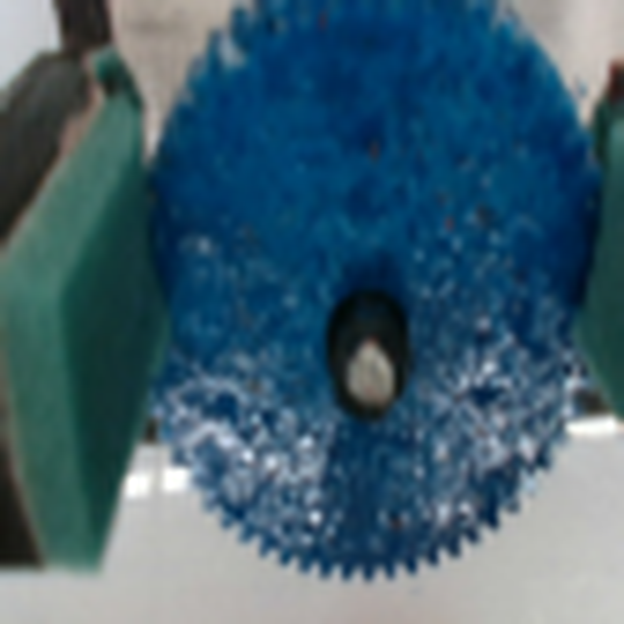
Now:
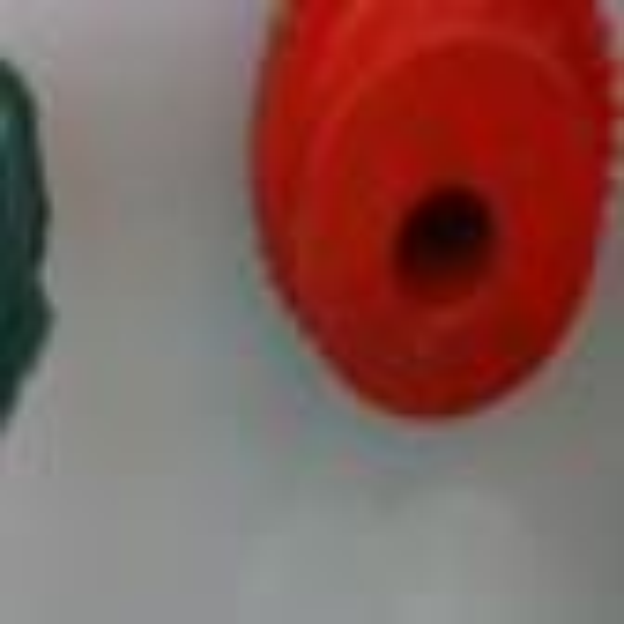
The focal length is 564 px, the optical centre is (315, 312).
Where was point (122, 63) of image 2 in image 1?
out of view
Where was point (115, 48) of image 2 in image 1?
out of view
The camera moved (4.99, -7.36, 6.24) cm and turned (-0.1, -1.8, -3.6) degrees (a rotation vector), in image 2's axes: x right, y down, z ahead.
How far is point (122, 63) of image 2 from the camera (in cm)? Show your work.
In image 1: out of view, so can't triangulate
Depth: about 18.5 cm
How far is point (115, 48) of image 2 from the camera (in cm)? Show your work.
In image 1: out of view, so can't triangulate
Depth: about 18.3 cm
